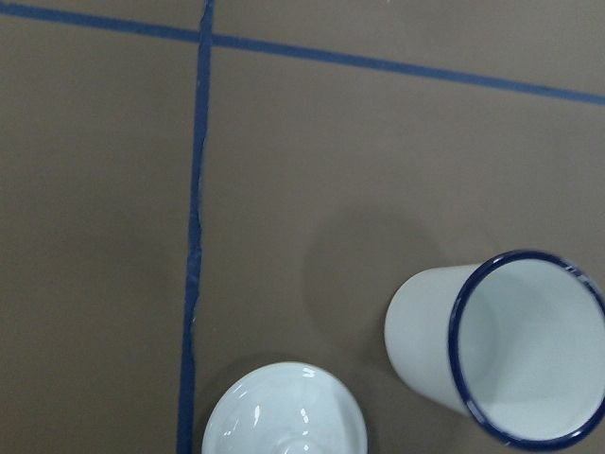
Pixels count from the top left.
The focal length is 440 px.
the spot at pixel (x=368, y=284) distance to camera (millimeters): 344
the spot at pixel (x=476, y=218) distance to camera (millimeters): 379
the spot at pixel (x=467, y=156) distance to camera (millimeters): 385
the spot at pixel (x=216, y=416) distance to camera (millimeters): 294
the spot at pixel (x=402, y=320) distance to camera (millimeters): 303
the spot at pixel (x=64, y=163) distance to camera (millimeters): 298
